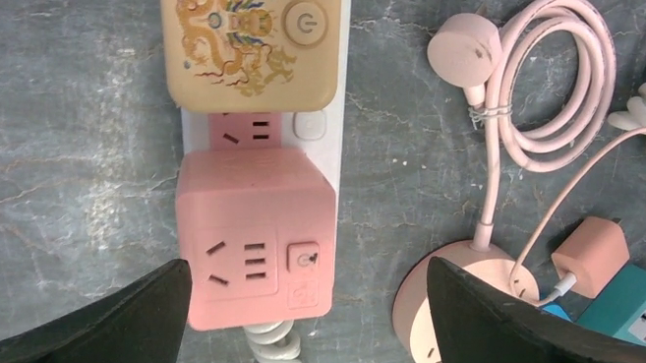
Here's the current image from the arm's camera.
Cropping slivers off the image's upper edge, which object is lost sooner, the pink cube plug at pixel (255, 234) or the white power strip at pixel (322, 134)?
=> the white power strip
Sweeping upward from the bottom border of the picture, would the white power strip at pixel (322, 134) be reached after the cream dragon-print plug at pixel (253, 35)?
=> no
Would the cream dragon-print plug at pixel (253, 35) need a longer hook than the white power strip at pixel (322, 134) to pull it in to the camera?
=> no
